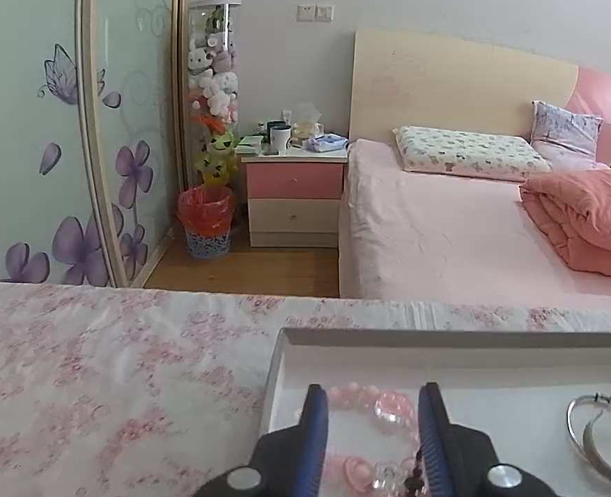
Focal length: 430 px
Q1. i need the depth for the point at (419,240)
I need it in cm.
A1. 116.8cm

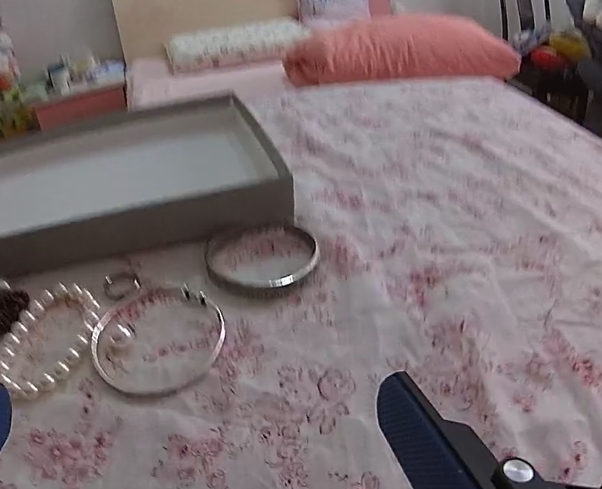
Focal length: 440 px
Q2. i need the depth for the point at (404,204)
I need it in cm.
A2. 30.9cm

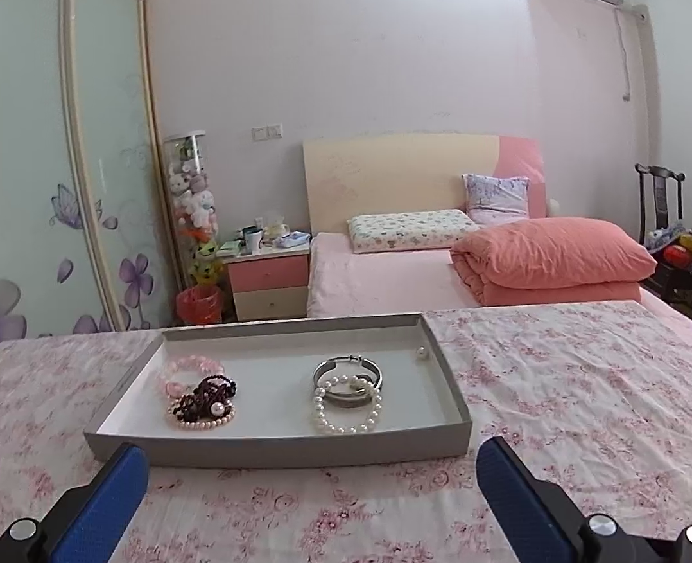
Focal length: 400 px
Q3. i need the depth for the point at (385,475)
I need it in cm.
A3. 27.1cm

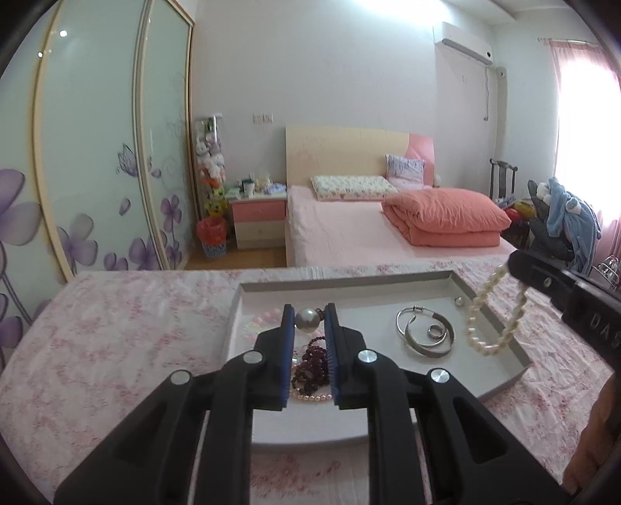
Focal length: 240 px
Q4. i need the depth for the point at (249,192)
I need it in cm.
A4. 189.0cm

